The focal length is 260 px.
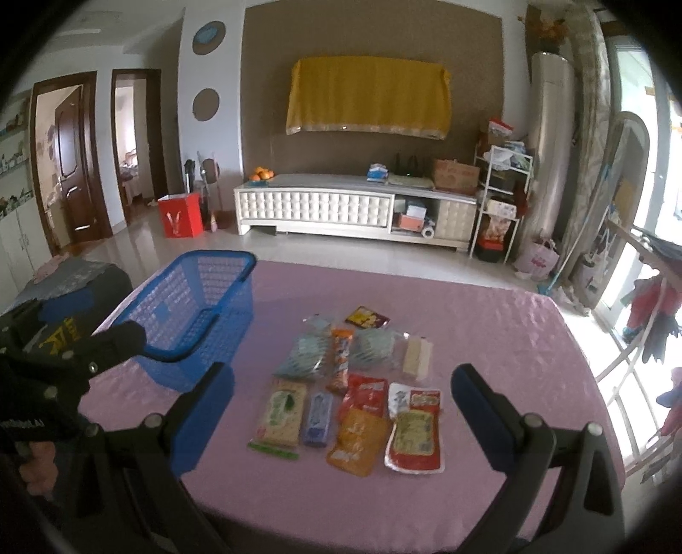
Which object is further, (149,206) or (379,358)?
(149,206)

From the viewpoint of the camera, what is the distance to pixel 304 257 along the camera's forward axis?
1.630 m

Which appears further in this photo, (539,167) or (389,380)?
(539,167)

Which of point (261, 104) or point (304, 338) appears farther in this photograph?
point (261, 104)

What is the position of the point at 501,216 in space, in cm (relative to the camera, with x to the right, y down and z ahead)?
(107.1, -49.3, 145.9)

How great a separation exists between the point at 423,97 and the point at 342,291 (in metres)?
1.673

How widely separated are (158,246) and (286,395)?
212.9cm

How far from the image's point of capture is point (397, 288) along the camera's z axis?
1.936 ft

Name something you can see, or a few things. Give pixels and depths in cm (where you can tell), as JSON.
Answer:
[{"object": "empty blue mesh basket", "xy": [192, 307]}, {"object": "green-and-cream biscuit pack", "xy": [281, 411], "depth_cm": 32.0}, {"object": "small blue pack", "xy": [319, 412], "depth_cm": 31.8}, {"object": "orange pouch", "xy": [356, 439], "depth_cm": 29.5}]

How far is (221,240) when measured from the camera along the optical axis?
72.39 inches

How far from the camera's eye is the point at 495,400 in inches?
3.00

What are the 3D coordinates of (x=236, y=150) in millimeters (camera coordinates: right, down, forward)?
(-884, -1170, 1836)

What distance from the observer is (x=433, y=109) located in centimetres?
142.4

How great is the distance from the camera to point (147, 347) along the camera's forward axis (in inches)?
9.76

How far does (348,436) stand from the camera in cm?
29.9

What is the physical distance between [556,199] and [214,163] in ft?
8.975

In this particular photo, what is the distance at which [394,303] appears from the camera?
54.3 centimetres

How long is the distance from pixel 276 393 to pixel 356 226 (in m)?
1.538
